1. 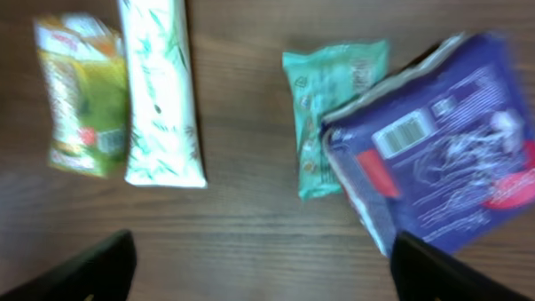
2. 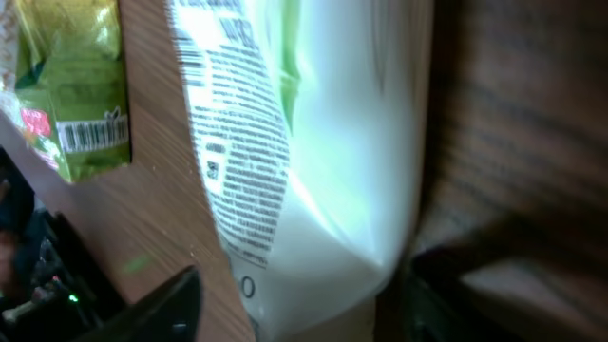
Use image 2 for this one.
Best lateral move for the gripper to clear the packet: right.
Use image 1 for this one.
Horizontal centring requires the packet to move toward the right.
